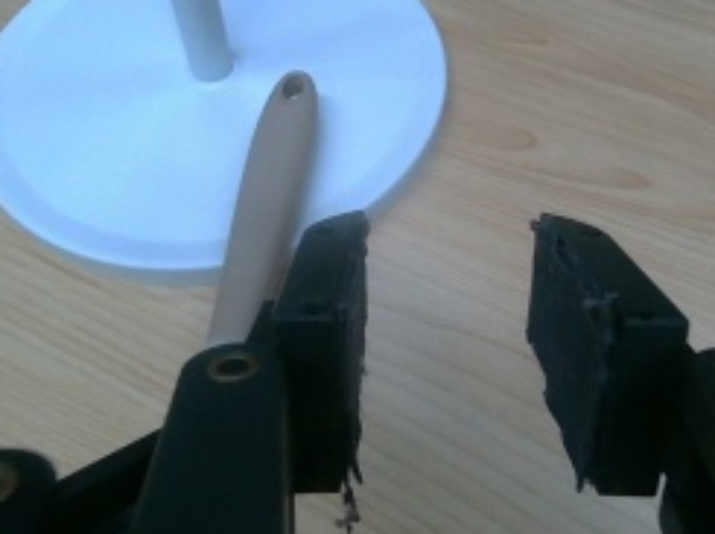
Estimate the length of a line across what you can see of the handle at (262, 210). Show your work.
Real size ≈ 2.2 cm
Edges: (238, 204), (297, 219)
Apparent size = sqrt((297 - 238)^2 + (219 - 204)^2) = 61 px
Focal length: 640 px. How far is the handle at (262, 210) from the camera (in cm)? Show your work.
Depth = focal length * real size / apparent size = 640 * 2.2 / 61 = 23.1 cm
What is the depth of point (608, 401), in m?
0.08
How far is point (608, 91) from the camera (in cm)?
29.4
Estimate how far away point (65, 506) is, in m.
0.06
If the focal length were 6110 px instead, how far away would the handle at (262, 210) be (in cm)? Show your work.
Depth = focal length * real size / apparent size = 6110 * 2.2 / 61 = 220.4 cm
